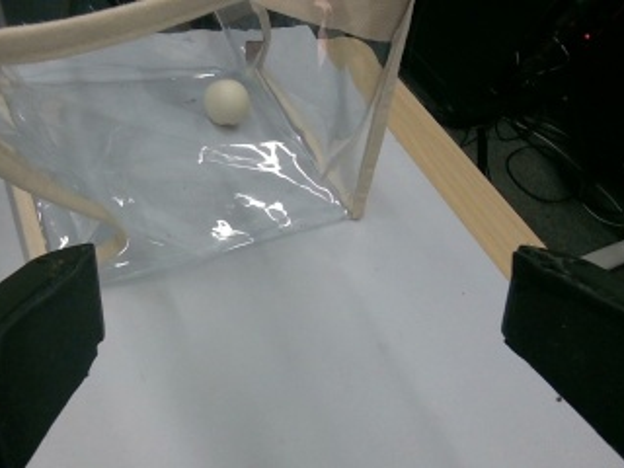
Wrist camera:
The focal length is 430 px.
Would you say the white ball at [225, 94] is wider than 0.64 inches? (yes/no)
Yes.
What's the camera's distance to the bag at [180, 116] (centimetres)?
That's 38.3 centimetres.
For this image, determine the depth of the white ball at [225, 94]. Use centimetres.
36.8 centimetres from the camera.
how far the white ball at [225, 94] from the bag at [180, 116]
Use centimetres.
The distance is about 4.7 centimetres.
